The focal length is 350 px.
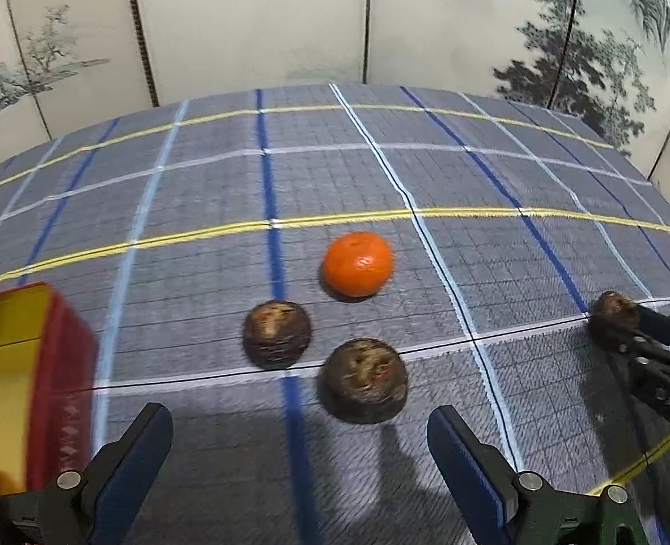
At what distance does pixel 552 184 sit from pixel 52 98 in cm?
116.0

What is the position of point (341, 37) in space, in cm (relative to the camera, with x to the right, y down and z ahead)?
(3.0, -53.6, 66.3)

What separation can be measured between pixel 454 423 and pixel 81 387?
16.9 centimetres

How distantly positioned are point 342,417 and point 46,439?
0.436 feet

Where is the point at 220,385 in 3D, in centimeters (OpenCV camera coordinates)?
(-5.5, 5.5, 15.5)

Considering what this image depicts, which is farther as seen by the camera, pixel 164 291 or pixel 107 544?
pixel 164 291

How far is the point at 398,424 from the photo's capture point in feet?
0.488

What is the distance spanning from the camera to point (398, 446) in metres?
0.142

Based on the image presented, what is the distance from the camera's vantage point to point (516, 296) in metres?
0.206

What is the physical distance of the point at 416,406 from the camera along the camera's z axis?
156 millimetres

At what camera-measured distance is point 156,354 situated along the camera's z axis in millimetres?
164

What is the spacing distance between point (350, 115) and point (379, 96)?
0.298 ft

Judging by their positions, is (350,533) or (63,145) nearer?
(350,533)

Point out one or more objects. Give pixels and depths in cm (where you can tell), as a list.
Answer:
- big cloth (195,290): 19.5 cm
- folding screen (251,6)

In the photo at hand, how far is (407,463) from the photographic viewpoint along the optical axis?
13.6cm

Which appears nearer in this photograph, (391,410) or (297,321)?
(391,410)

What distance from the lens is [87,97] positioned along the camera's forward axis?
663 millimetres

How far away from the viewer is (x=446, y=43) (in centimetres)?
65.9
